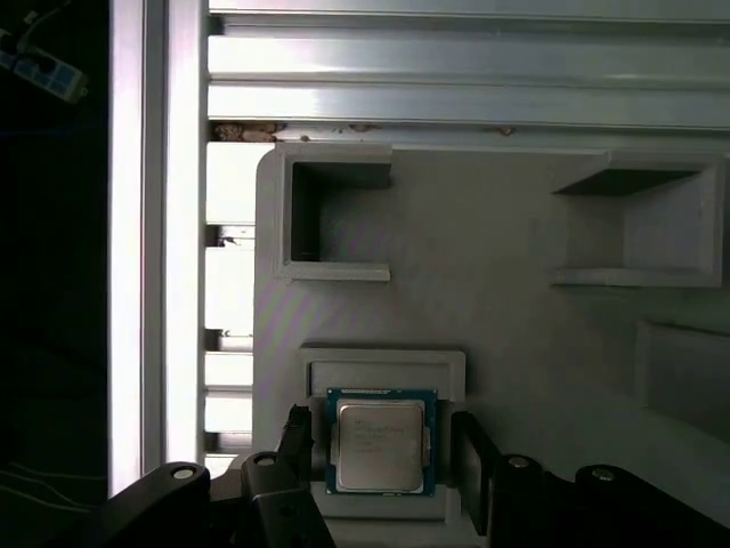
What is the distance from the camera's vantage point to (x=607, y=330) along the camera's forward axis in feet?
0.543

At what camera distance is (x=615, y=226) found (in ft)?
0.538

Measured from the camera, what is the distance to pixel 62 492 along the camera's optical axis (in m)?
1.041

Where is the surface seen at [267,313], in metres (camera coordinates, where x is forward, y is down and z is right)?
(0.167, 0.011, -0.035)

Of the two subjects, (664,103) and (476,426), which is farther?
(664,103)

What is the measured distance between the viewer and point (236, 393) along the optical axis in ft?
0.573

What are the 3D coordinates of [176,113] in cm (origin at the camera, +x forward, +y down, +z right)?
(17.2, -6.5, -7.1)

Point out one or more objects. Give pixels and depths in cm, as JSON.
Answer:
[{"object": "grey fixture plate", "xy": [479, 296], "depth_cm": 16.6}, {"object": "cpu", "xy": [381, 440], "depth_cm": 15.3}]

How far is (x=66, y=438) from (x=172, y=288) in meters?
1.118

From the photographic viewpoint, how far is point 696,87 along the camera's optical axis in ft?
0.560

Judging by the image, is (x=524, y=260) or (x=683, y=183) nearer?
(x=683, y=183)

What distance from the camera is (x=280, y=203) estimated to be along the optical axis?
0.127 meters

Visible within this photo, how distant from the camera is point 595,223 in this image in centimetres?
16.4

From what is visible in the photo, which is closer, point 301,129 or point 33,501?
point 301,129

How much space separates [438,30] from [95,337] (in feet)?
3.573

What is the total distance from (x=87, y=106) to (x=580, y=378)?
117.7cm

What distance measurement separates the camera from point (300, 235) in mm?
139

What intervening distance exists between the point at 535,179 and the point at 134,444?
18.2cm
